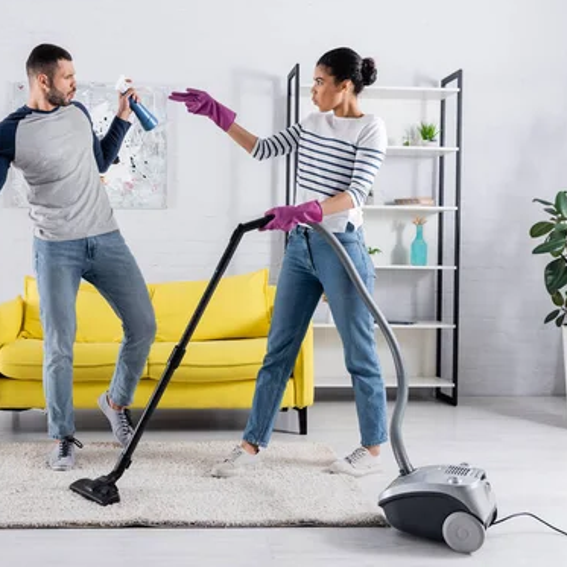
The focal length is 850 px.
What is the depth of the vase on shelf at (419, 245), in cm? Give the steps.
Edges: (418, 219), (418, 266)
True span ≈ 26.6 cm
Span in the image = 266 - 219 = 47 px
Depth = focal length × true span / span in the image = 850 × 26.6 / 47 = 481.1 cm
